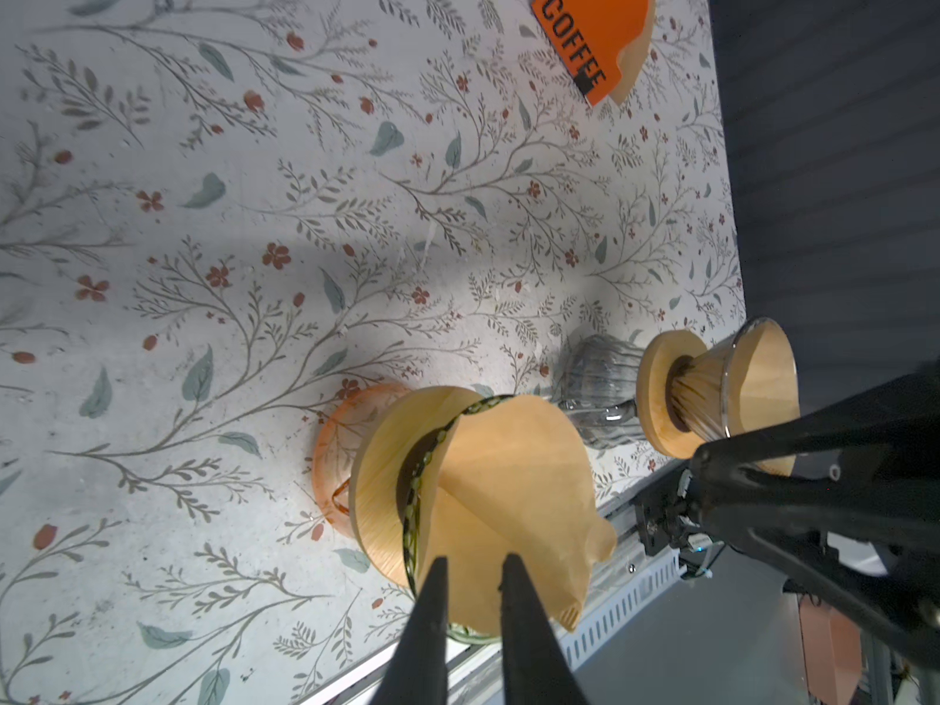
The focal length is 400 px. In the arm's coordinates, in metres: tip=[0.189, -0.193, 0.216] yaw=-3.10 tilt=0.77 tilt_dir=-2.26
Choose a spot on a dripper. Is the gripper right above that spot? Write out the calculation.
Dripper: pixel (375, 482)
Spot straight below the gripper: (303, 456)
Error right in the image ≈ 0.015 m
Error up in the image ≈ 0.000 m
Image right, in the arm's axes = (cos(yaw), sin(yaw)) = (cos(-3.10), sin(-3.10)) = (-0.999, -0.042)
Image up, in the arm's axes = (-sin(yaw), cos(yaw)) = (0.042, -0.999)
Move = error right × image right + error up × image up = 0.015 × (-0.999, -0.042) + 0.000 × (0.042, -0.999) = (-0.015, -0.001) m
New position = tip + move = (0.189, -0.193) + (-0.015, -0.001) = (0.174, -0.194) m
Length of the move = √((-0.015)² + (-0.001)²) = 0.015 m
Lined up (within 0.02 m)? 0.015 < 0.02, so yes
